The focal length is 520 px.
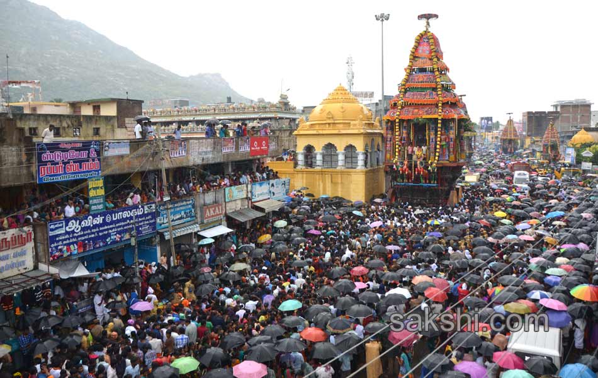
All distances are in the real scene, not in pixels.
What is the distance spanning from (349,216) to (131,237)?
12504mm

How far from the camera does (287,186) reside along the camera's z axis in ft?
93.3

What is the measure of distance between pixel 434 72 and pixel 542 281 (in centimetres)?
2065

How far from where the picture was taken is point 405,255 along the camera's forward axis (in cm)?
1872

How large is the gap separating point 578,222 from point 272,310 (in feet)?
47.8

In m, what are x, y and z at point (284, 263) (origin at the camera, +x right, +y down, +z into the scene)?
(-0.50, 2.52, 17.45)

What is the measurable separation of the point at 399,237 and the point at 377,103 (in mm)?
48936

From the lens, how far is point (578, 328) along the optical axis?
12242 mm

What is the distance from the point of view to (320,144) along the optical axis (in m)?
34.1

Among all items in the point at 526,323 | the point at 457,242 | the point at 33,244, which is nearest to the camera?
the point at 526,323

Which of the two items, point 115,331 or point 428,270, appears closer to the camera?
point 115,331

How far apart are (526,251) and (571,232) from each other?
145 inches

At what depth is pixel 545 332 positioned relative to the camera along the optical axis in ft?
35.7

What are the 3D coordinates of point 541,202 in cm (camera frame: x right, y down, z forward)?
(1371, 77, 2920)

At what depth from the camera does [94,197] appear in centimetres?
1639

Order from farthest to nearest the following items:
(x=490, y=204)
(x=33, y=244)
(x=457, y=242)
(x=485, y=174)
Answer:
(x=485, y=174)
(x=490, y=204)
(x=457, y=242)
(x=33, y=244)

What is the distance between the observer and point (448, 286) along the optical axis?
14.0m

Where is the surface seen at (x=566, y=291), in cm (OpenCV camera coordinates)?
(670, 256, 1293)

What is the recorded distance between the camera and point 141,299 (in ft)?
50.4

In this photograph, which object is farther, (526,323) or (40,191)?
(40,191)

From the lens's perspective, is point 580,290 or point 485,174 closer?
point 580,290

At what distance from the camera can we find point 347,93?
1412 inches

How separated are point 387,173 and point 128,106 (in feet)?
57.7
